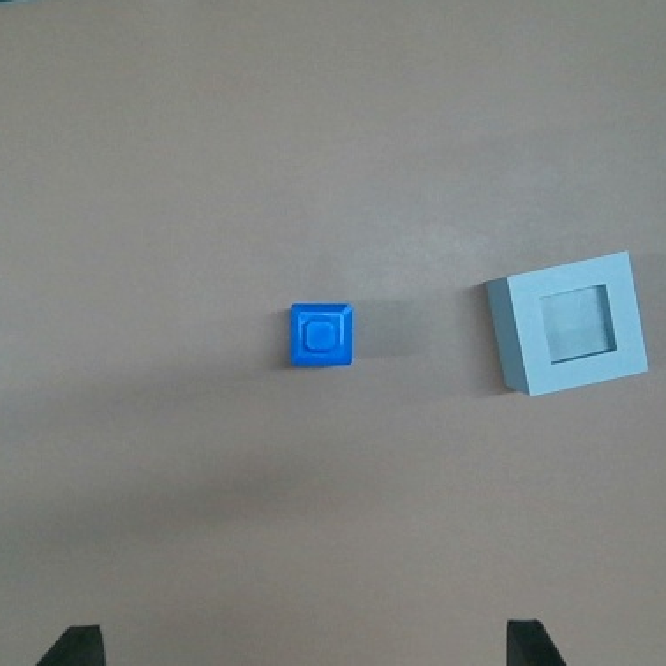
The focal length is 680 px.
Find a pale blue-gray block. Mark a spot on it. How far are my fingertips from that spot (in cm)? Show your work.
Where the fingertips would meet: pixel (312, 618), depth ≈ 15.5 cm
Pale blue-gray block: pixel (568, 321), depth ≈ 50.4 cm
Forward = object depth - fingertip depth = 50.4 - 15.5 = 34.9 cm
Right of the fingertips ≈ 16.8 cm
Down from the fingertips ≈ -10.1 cm
Straight-line distance = √(forward² + right² + down²) = √(34.9² + 16.8² + (-10.1)²) = 40.0 cm
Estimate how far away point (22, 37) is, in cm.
54.8
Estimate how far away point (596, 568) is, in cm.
59.6
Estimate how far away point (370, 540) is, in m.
0.591
